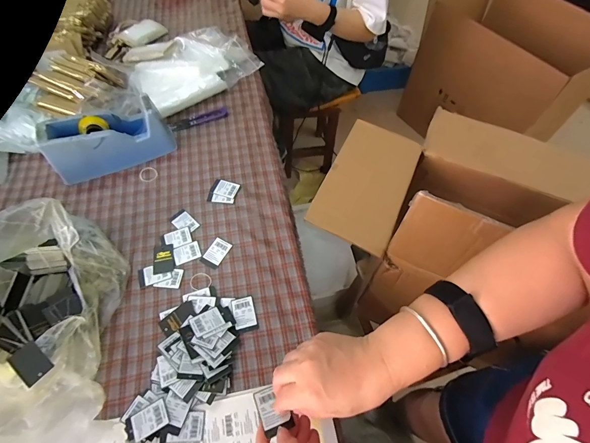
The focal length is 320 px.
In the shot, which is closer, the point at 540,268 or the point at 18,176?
the point at 540,268

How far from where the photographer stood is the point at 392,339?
0.28 metres

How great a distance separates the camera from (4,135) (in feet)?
1.91

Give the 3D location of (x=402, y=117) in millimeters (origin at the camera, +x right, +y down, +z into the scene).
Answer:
(606, -586, 1796)

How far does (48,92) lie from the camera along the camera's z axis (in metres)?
0.64

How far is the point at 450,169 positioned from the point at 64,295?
73.9cm

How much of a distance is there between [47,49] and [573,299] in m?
0.96

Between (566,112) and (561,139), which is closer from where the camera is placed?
(566,112)

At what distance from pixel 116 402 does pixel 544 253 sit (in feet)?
1.63

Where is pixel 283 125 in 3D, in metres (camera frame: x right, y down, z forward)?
(-0.046, -0.386, 1.282)

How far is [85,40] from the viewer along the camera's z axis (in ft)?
2.52

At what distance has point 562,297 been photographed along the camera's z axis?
25.4cm

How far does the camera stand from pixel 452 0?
1.53m

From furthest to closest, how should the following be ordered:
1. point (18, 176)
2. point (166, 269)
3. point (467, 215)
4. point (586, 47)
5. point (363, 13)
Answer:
point (586, 47) > point (363, 13) > point (18, 176) > point (166, 269) > point (467, 215)

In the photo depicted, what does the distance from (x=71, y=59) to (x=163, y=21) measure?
12.67 inches

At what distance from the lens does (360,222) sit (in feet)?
1.99

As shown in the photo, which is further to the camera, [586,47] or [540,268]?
[586,47]

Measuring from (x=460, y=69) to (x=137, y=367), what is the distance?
149.7 cm

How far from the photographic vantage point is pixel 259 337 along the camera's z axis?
0.44 meters

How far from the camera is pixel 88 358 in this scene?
16.07 inches

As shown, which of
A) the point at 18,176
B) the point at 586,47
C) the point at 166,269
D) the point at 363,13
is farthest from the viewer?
the point at 586,47

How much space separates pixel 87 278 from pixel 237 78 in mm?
495

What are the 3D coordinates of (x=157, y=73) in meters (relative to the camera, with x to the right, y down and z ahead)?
(-0.300, -0.322, 0.691)
